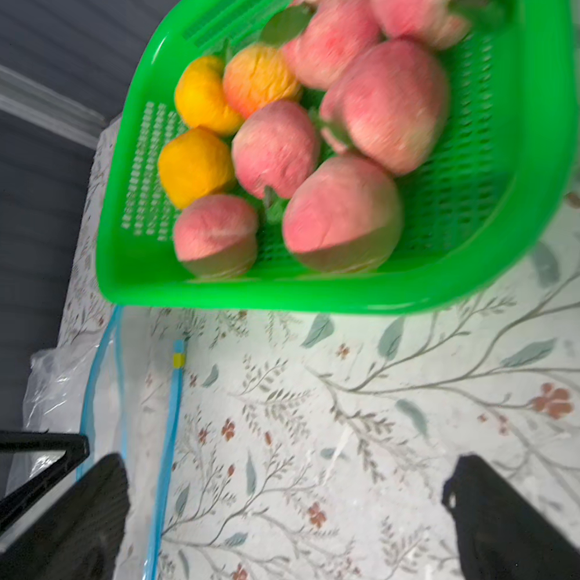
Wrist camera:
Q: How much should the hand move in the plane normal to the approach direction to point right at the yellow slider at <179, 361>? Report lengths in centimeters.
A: Left 12.1 centimetres, down 18.1 centimetres
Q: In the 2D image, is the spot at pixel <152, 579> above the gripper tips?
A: No
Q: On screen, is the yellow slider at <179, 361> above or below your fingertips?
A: Above
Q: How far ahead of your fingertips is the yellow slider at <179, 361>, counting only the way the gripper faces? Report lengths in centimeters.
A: 24.7 centimetres
